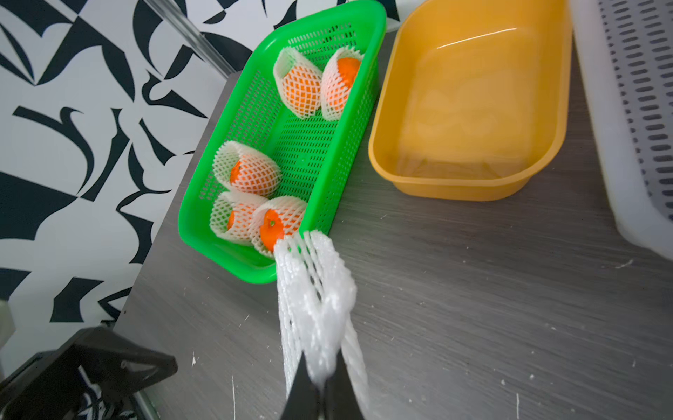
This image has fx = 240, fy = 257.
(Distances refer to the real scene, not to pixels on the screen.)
Estimate the distance that separates pixel x=292, y=66 and pixel x=556, y=114.
Somewhere around 33.7cm.

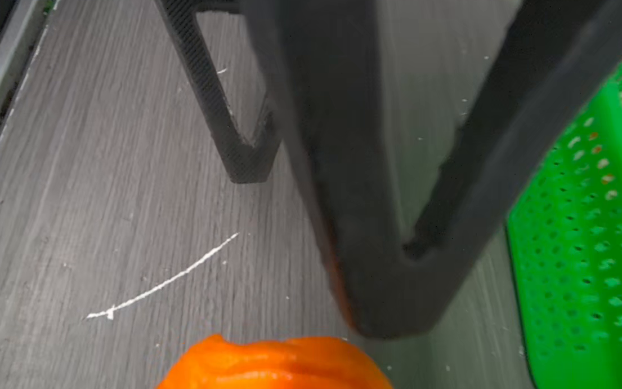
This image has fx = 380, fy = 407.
Estimate the distance that separates pixel x=616, y=337 and pixel x=48, y=250.
Somewhere around 24.8cm.

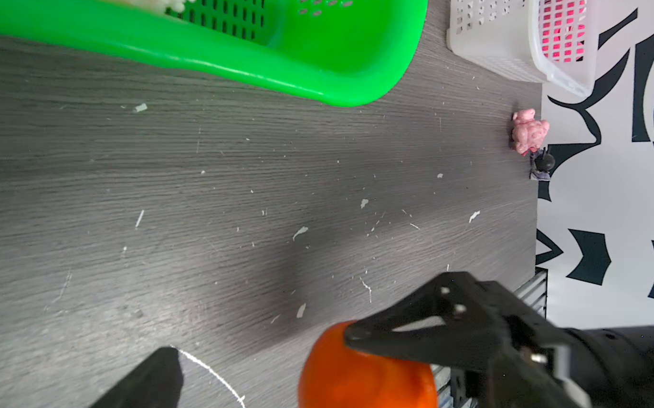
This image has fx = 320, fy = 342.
Estimate the distance that separates pixel x=513, y=18 and pixel x=115, y=346.
Somewhere around 38.5cm.

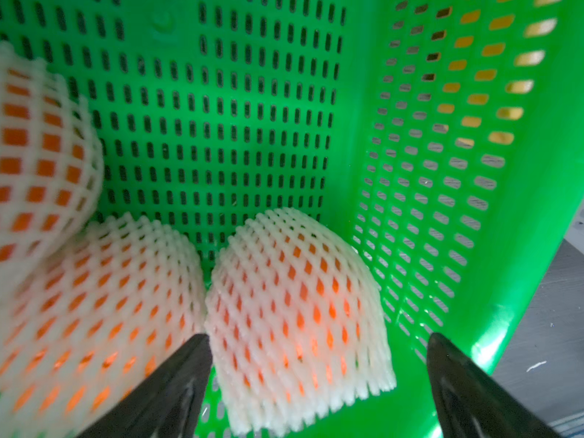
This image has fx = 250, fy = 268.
Estimate the distance that separates pixel x=151, y=231 and pixel x=384, y=273.
Somewhere around 12.0cm.

